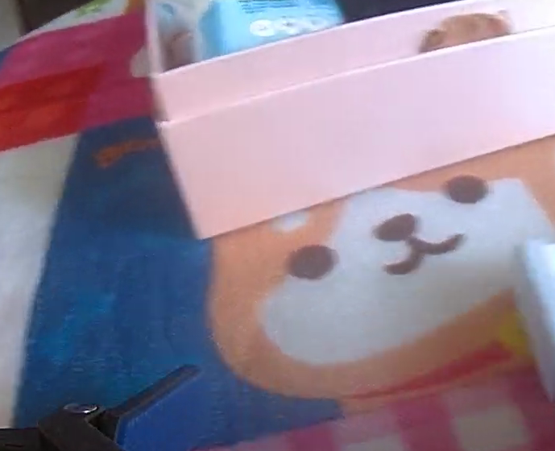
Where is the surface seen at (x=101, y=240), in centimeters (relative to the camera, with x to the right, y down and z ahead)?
(-7.2, 0.6, 23.9)

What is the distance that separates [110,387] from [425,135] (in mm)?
144

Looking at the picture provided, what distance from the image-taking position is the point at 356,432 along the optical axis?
15.3 centimetres

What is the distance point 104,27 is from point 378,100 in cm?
31.7

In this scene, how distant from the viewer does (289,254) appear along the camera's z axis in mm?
212

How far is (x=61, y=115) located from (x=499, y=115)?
24.5 centimetres

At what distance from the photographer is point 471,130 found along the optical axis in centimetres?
22.4

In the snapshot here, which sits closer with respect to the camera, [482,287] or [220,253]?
[482,287]

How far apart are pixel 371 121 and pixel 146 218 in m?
0.10

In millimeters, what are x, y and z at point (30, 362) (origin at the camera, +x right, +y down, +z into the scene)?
(-89, 47, 196)

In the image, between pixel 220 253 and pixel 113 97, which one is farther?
pixel 113 97

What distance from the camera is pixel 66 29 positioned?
0.46 metres

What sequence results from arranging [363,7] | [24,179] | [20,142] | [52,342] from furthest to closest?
[20,142]
[24,179]
[363,7]
[52,342]

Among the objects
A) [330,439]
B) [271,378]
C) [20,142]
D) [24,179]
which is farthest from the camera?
[20,142]

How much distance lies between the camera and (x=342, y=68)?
200 millimetres

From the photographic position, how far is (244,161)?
0.695ft

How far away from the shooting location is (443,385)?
0.520ft

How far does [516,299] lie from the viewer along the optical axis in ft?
0.56

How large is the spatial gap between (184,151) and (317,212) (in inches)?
2.21

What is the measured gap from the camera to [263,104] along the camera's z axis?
20.0 cm

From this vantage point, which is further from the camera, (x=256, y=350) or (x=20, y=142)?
(x=20, y=142)

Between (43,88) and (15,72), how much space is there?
5.7 cm

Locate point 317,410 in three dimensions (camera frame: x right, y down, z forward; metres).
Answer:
(0.010, 0.051, 0.161)
